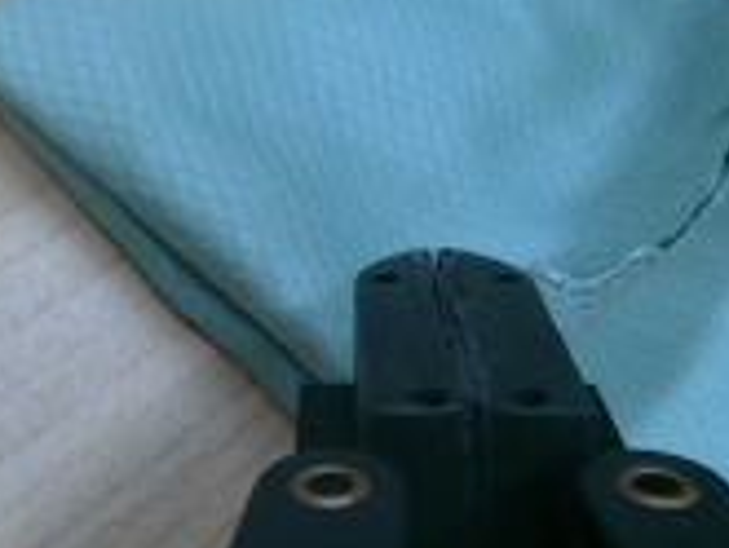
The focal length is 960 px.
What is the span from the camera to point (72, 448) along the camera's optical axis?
0.389 feet

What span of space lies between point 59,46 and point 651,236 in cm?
9.0

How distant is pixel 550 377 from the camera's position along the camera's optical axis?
0.274 ft

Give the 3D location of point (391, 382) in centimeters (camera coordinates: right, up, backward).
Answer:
(0.2, -0.9, -8.3)

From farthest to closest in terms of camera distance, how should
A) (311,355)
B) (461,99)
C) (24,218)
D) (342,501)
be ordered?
(461,99), (24,218), (311,355), (342,501)

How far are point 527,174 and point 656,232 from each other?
2.2 cm

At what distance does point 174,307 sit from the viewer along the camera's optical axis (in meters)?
0.129

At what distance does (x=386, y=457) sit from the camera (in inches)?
3.11

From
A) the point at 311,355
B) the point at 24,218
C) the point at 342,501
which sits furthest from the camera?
the point at 24,218

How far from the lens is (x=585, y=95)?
0.168 metres

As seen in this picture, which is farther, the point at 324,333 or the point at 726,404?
the point at 726,404

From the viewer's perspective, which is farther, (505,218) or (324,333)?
(505,218)

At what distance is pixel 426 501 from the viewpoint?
0.079 m

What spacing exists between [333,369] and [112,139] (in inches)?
1.65

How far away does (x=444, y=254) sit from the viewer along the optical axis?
0.368 ft

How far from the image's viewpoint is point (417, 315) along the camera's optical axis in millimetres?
95

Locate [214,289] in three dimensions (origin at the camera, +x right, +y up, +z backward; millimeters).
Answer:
(-19, -2, -121)

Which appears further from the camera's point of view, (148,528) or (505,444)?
(148,528)

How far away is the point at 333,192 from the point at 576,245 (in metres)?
0.039

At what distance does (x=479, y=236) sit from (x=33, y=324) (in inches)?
2.49

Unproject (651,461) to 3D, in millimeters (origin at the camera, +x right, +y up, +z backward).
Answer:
(22, -14, -74)

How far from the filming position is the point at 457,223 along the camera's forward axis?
14.0cm
